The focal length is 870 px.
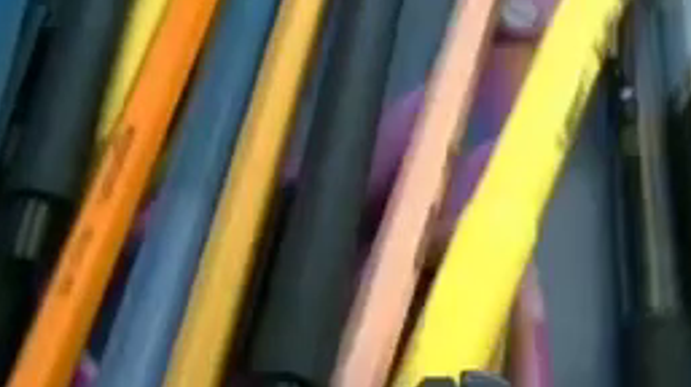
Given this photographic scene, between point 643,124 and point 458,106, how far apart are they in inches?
1.43

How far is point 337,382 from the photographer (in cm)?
11.4

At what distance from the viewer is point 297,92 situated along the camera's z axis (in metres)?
0.134

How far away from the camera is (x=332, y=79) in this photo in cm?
13.4

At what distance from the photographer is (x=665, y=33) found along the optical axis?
0.155 meters

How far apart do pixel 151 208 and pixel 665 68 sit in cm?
9.1

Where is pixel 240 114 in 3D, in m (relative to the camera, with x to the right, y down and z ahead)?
(-0.016, -0.012, 0.130)

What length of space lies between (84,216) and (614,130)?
0.091 metres

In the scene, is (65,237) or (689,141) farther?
(689,141)

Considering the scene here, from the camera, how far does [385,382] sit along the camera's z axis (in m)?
0.116

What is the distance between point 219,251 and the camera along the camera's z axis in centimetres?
11.9

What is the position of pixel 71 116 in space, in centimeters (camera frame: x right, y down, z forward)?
(-3.9, -1.1, 12.4)

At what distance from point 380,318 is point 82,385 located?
0.041 m

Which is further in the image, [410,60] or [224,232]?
[410,60]

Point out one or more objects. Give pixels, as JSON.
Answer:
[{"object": "yellow pen", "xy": [426, 350]}]

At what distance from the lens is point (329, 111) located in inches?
5.13

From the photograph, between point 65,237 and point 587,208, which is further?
point 587,208

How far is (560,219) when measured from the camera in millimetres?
153
